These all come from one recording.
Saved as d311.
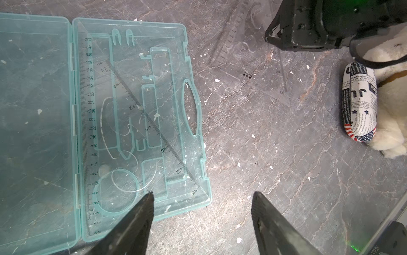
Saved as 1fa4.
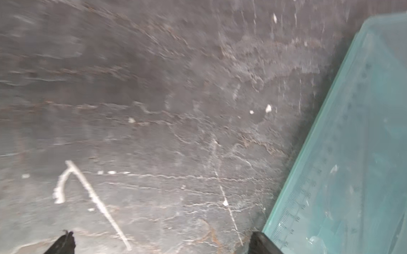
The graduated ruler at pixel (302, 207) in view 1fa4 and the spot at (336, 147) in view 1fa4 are 6.1 cm apart.
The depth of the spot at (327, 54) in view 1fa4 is 23.5 cm.
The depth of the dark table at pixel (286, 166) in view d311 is 24.4 cm.
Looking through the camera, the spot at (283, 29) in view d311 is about 15.5 cm away.
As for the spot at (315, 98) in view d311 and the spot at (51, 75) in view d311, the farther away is the spot at (315, 98) in view d311.
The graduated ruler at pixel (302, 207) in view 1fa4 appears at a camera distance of 22.6 cm.
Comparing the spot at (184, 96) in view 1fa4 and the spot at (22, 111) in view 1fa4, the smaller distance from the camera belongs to the spot at (22, 111) in view 1fa4.
